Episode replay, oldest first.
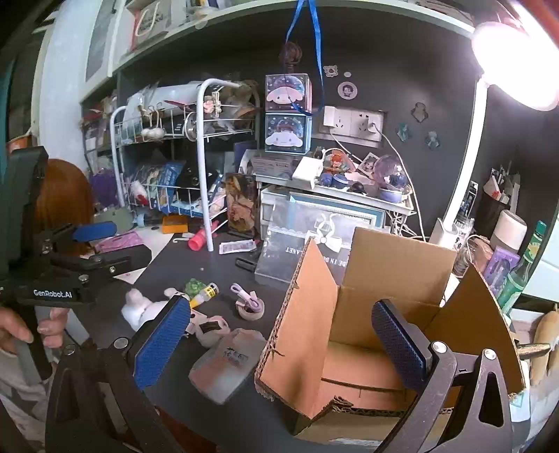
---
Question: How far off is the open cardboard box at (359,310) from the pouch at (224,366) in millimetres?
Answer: 184

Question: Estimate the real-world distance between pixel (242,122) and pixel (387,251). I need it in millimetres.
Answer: 469

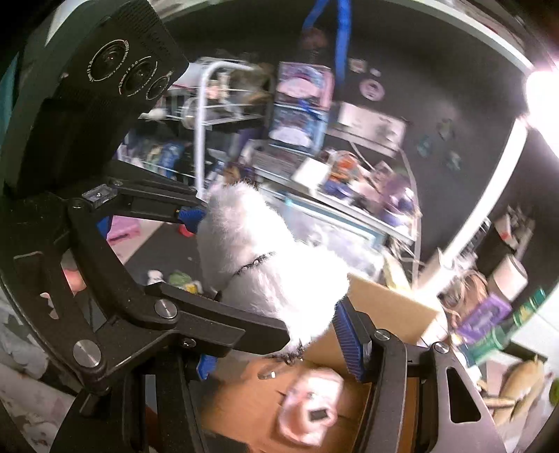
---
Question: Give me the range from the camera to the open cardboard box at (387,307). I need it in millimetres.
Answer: 196

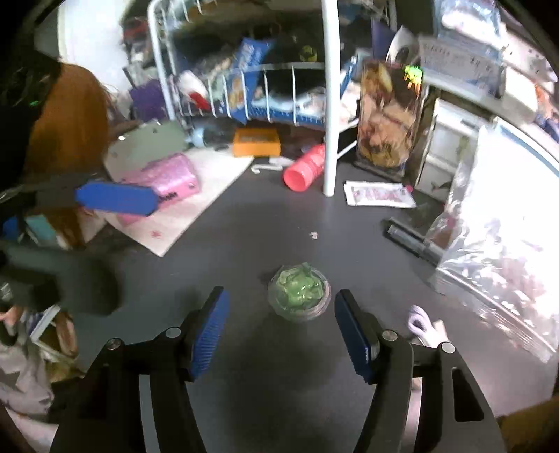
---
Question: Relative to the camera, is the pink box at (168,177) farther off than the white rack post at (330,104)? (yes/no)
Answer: yes

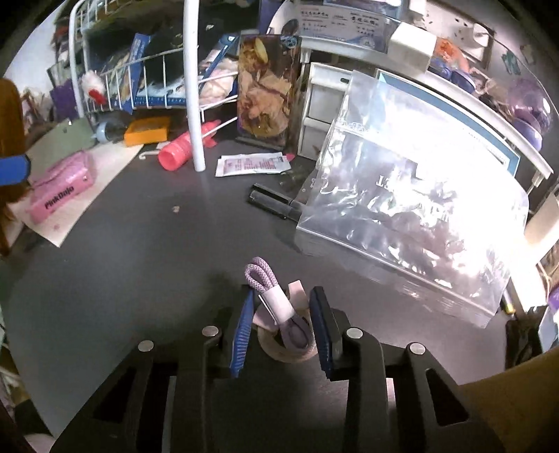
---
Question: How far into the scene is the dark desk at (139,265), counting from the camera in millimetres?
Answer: 147

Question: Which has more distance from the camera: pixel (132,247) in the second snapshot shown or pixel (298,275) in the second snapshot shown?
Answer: pixel (132,247) in the second snapshot shown

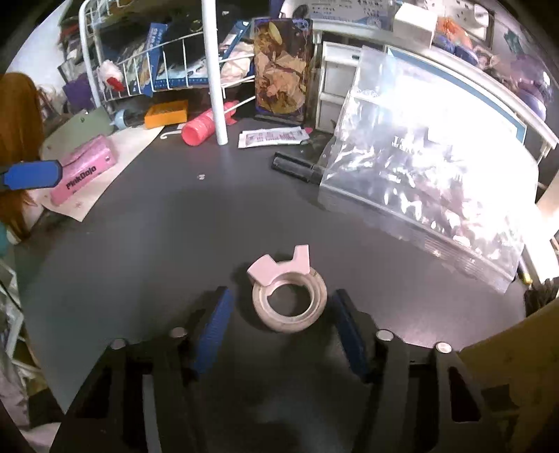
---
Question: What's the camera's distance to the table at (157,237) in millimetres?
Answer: 156

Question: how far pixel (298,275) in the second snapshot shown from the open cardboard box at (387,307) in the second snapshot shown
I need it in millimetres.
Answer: 169

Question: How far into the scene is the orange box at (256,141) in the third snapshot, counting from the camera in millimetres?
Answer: 296

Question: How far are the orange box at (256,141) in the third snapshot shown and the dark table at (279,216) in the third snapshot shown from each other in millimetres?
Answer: 146

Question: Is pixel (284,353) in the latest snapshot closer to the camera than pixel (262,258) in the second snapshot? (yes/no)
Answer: no

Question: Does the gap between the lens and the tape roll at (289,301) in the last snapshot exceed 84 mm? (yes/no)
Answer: yes

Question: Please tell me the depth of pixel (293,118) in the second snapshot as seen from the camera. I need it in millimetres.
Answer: 355

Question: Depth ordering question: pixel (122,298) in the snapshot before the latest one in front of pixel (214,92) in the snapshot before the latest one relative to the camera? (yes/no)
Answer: yes

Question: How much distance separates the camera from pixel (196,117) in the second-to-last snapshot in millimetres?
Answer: 178

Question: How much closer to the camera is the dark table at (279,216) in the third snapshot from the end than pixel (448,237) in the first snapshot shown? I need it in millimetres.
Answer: 114

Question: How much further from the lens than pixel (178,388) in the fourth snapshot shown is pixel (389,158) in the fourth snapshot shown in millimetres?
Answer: 97

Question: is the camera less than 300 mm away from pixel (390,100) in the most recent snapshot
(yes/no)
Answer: yes

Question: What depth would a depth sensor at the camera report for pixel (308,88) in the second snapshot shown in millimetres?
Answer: 306

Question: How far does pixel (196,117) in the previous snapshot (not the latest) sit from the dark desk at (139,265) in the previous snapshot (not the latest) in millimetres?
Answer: 149

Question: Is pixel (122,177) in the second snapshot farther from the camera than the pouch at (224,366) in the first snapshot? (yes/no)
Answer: no

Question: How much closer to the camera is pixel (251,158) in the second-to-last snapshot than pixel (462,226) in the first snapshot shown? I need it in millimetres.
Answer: 130

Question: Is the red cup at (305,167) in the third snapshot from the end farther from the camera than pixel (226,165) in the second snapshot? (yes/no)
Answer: no

